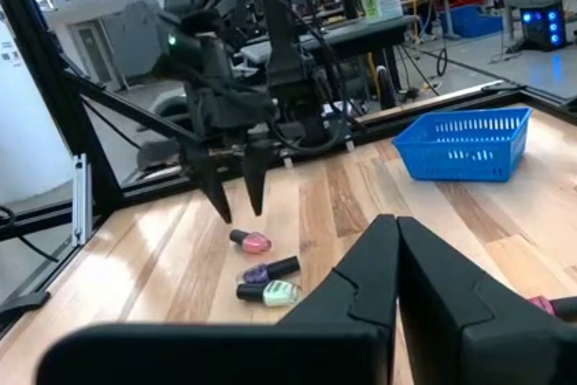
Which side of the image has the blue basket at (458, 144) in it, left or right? Right.
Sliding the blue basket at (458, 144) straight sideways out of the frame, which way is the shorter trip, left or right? Right.
